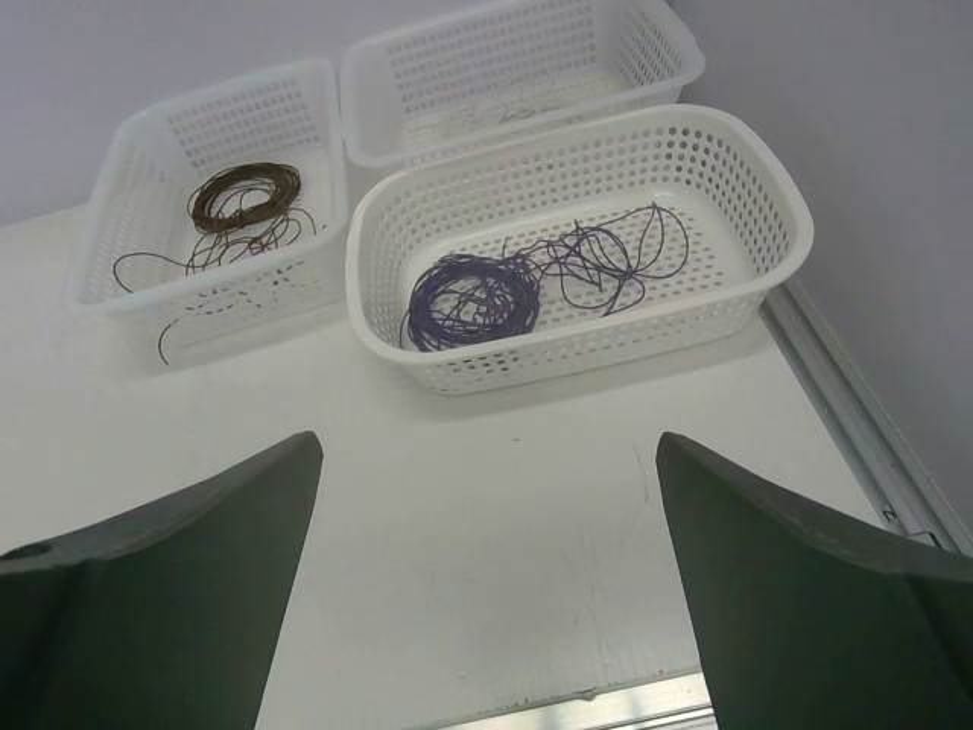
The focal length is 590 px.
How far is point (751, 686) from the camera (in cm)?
9.6
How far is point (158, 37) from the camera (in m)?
0.666
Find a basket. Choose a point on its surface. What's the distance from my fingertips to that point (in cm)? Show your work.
Where the fingertips would meet: at (482, 443), depth ≈ 14.9 cm
Basket: at (694, 160), depth ≈ 55.8 cm
Forward = object depth - fingertip depth = 55.8 - 14.9 = 40.9 cm
Right of the fingertips ≈ 19.6 cm
Down from the fingertips ≈ -21.9 cm
Total distance = sqrt(forward^2 + right^2 + down^2) = sqrt(40.9^2 + 19.6^2 + (-21.9)^2) = 50.4 cm
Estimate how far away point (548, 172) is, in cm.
57.5
